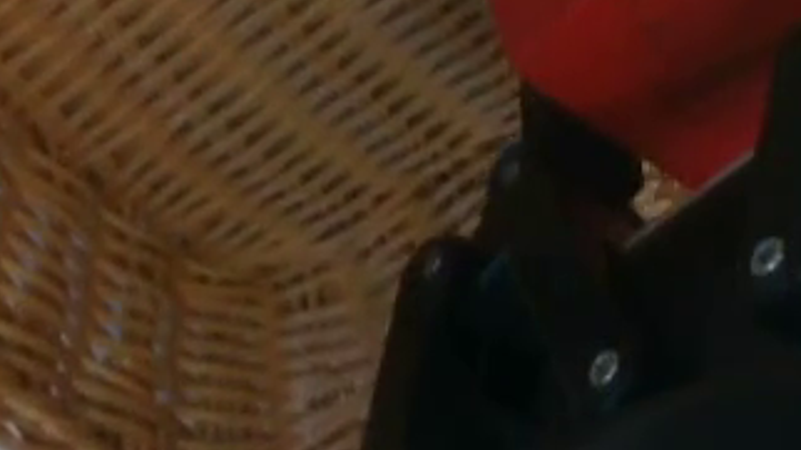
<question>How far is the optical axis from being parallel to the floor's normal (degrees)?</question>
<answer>Approx. 38°.</answer>
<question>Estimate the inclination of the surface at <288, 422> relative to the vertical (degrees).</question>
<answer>Approx. 22°.</answer>
